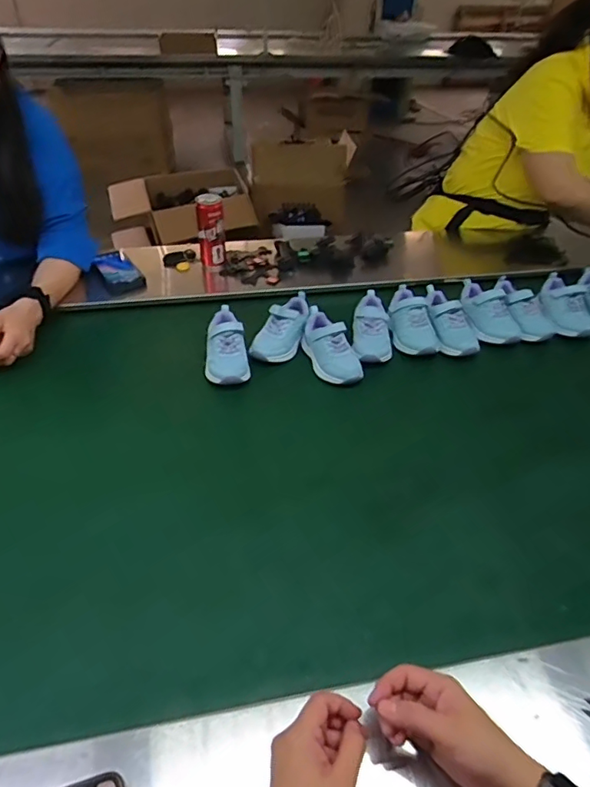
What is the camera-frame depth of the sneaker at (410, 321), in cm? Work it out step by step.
Edge pixels: (400, 285), (423, 356)
Real span parallel to the image plane ~ 14.2 cm
Span in pixels = sqrt((423 - 400)**2 + (356 - 285)**2) = 75 px
Focal length ~ 530 px
Distance = focal length * real span / span in pixels = 530 * 14.2 / 75 = 100.3 cm
